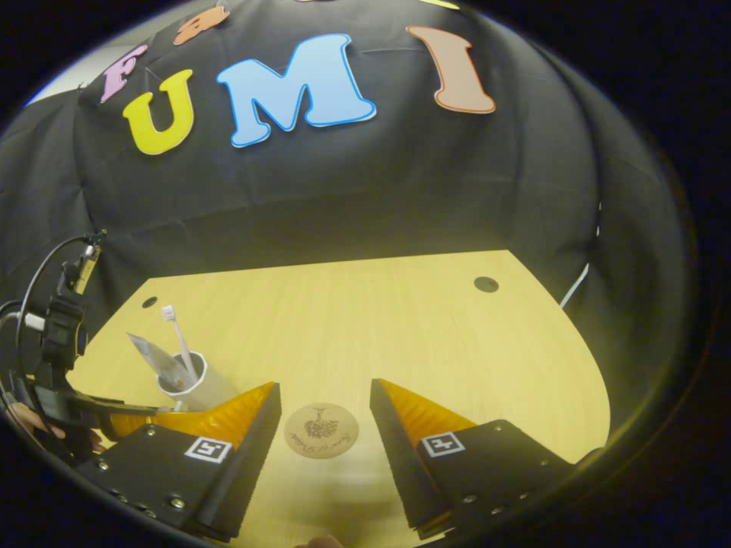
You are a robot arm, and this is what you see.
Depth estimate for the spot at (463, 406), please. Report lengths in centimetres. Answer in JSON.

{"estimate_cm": 25.8}

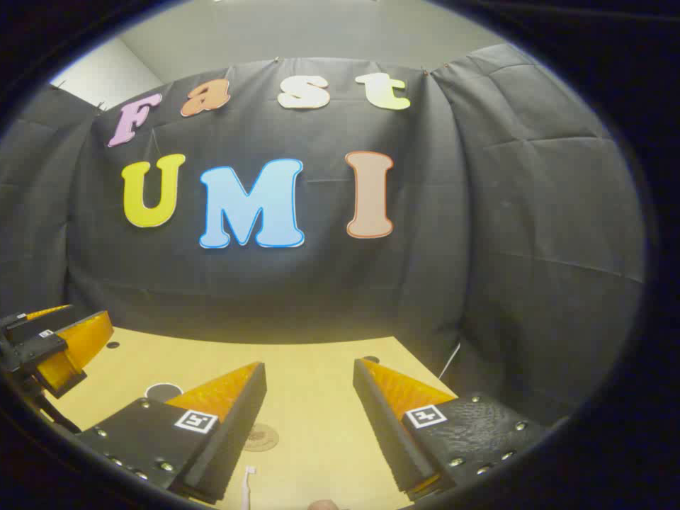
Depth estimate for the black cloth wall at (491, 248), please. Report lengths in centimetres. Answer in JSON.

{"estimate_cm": 61.6}

